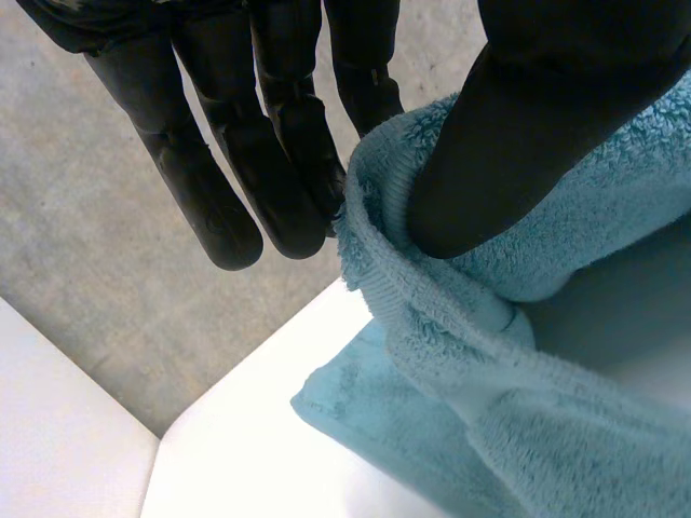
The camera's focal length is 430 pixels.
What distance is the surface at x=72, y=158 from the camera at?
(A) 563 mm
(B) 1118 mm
(A) 563 mm
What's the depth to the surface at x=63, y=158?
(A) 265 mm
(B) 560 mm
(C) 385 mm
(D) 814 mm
(B) 560 mm
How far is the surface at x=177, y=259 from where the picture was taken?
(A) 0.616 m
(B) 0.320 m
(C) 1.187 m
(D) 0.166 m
(A) 0.616 m
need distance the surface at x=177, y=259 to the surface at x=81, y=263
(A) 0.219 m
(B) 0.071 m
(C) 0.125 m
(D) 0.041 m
(C) 0.125 m
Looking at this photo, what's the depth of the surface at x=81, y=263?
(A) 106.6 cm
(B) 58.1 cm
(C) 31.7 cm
(B) 58.1 cm
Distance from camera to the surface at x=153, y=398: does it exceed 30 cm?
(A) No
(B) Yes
(B) Yes
